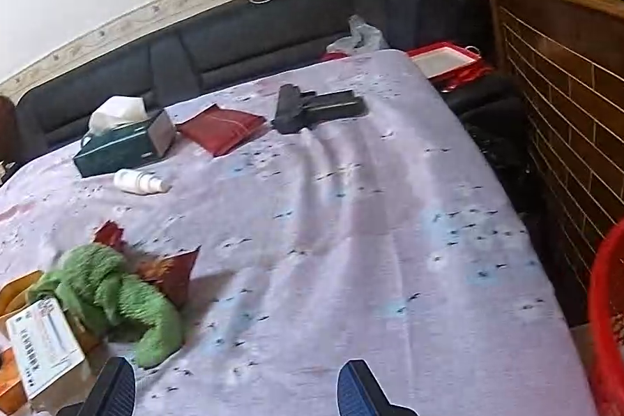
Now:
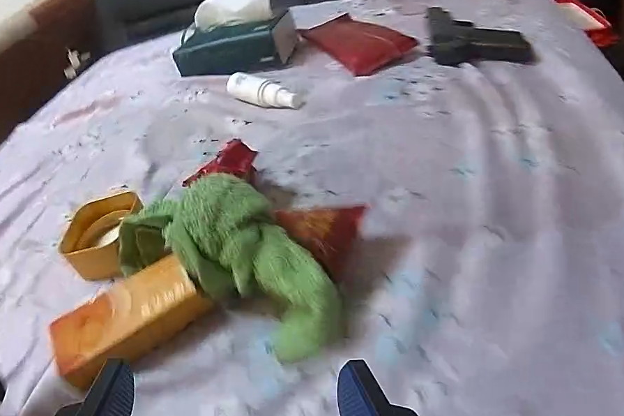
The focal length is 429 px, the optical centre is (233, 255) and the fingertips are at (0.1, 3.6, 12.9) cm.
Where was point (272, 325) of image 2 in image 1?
[135, 345]
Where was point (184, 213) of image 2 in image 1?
[66, 273]
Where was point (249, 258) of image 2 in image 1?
[115, 298]
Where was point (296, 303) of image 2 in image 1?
[147, 324]
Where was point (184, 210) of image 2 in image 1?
[66, 271]
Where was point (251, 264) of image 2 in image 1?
[116, 302]
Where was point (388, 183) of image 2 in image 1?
[225, 236]
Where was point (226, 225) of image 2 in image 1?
[96, 277]
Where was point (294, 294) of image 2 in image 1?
[145, 317]
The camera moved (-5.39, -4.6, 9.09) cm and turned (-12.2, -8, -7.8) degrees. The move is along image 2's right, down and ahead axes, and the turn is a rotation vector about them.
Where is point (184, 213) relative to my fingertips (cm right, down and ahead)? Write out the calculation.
In image 1: (66, 273)
Lens distortion: too large to triangulate
Depth: about 22.9 cm
Right of the camera = (x - centre x) * depth / focal length = (184 - 233) * 22.9 / 429 = -2.6 cm
Down from the camera = (y - centre y) * depth / focal length = (213 - 255) * 22.9 / 429 = -2.2 cm
From the fingertips = (right, down, depth) - fingertips = (-2.6, -2.2, 22.9) - (0.1, 3.6, 12.9) = (-2.7, -5.8, 10.0) cm
Would the fingertips close on that exact spot? no
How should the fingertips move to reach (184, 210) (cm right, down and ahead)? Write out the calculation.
In image 1: (66, 271)
Lens distortion: too large to triangulate
Depth: about 23.1 cm
Right of the camera = (x - centre x) * depth / focal length = (184 - 233) * 23.1 / 429 = -2.6 cm
Down from the camera = (y - centre y) * depth / focal length = (210 - 255) * 23.1 / 429 = -2.4 cm
From the fingertips = (right, down, depth) - fingertips = (-2.6, -2.4, 23.1) - (0.1, 3.6, 12.9) = (-2.7, -6.0, 10.2) cm
Would the fingertips close on that exact spot? no
